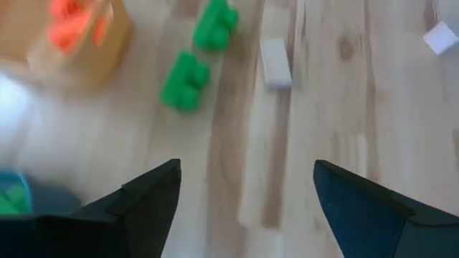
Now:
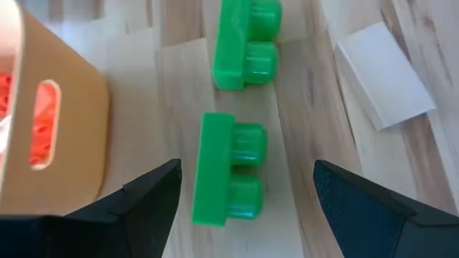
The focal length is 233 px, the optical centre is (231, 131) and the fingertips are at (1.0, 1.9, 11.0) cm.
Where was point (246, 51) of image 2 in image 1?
[213, 28]
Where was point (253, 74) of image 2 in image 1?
[213, 40]
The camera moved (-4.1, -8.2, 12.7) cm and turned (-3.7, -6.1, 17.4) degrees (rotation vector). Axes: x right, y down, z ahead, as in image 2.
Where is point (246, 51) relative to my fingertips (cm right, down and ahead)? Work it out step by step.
In image 1: (213, 28)
Lens distortion: small
With the camera's turn undone = (213, 28) rotated by (3.7, 6.1, -17.4) degrees = (204, 17)
Shift in x = 204 - 246 = -42 px
Pixels from centre = 204 - 231 = -27 px
Depth = (focal length * move right - pixels from centre * move ahead) / shift = (233 * (-4.1) - (-27) * 12.7) / (-42) = (-955.3 - (-342.9)) / (-42) = -612.4 / (-42) = 14.6 cm
Right of the camera = (x - centre x) * depth / focal length = (246 - 231) * 14.6 / 233 = 0.9 cm
Down from the camera = (y - centre y) * depth / focal length = (51 - 131) * 14.6 / 233 = -5.0 cm
From the fingertips = (right, down, depth) - fingertips = (0.9, -5.0, 14.6) - (1.0, 1.9, 11.0) = (-0.1, -6.9, 3.6) cm
Between the fingers? no
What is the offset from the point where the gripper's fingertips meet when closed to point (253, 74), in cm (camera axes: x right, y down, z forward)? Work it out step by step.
In image 1: (213, 40)
Lens distortion: small
With the camera's turn undone = (213, 40) rotated by (3.7, 6.1, -17.4) degrees = (208, 29)
Shift in x = 208 - 253 = -45 px
Pixels from centre = 208 - 231 = -23 px
Depth = (focal length * move right - pixels from centre * move ahead) / shift = (233 * (-4.1) - (-23) * 12.7) / (-45) = (-955.3 - (-292.1)) / (-45) = -663.2 / (-45) = 14.7 cm
Right of the camera = (x - centre x) * depth / focal length = (253 - 231) * 14.7 / 233 = 1.4 cm
Down from the camera = (y - centre y) * depth / focal length = (74 - 131) * 14.7 / 233 = -3.6 cm
From the fingertips = (right, down, depth) - fingertips = (1.4, -3.6, 14.7) - (1.0, 1.9, 11.0) = (0.4, -5.5, 3.7) cm
Between the fingers? no
